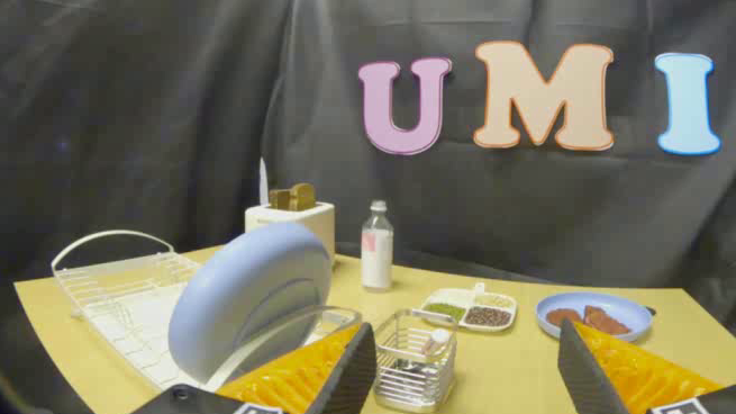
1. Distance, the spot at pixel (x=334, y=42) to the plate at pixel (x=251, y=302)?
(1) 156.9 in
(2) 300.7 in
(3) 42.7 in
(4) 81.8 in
(3) 42.7 in
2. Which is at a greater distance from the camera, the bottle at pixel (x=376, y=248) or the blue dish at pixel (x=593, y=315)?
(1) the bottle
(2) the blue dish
(1) the bottle
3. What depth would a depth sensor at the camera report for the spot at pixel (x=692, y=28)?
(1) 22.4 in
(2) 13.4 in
(1) 22.4 in
